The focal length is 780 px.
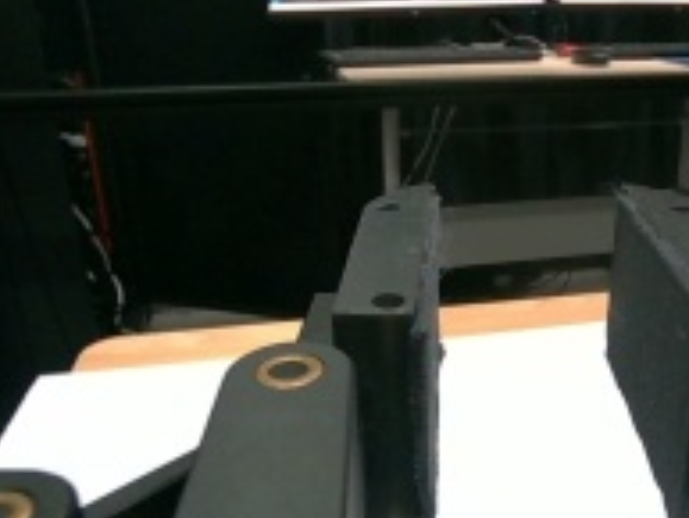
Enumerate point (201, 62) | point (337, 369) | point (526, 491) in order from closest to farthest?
point (337, 369) < point (526, 491) < point (201, 62)

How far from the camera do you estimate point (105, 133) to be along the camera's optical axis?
2133 millimetres

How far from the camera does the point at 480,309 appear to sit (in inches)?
22.90

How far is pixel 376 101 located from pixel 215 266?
3.654 ft

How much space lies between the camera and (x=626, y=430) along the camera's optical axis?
369 mm

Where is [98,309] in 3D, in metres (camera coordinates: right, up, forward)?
(-0.573, -0.121, 1.953)

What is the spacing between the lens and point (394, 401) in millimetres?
86

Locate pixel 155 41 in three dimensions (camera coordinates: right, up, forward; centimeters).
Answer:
(-46.3, 54.6, 206.7)

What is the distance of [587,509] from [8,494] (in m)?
0.292

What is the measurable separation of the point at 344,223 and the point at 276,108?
0.983 meters

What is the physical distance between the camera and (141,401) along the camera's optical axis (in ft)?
1.445

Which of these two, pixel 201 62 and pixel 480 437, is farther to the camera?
pixel 201 62

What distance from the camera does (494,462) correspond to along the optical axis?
0.353 metres

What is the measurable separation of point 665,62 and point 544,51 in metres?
0.286

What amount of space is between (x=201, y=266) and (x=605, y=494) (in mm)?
1956

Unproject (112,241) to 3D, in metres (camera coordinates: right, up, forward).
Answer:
(-0.602, 0.045, 2.185)

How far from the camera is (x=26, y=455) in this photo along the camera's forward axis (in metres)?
0.394

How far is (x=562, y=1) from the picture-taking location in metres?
1.766

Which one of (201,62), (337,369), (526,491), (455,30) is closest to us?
(337,369)

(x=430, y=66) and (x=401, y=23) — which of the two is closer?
(x=430, y=66)

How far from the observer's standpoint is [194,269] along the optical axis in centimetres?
221.5

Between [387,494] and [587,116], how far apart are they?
228.3 cm

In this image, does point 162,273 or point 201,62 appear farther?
point 162,273
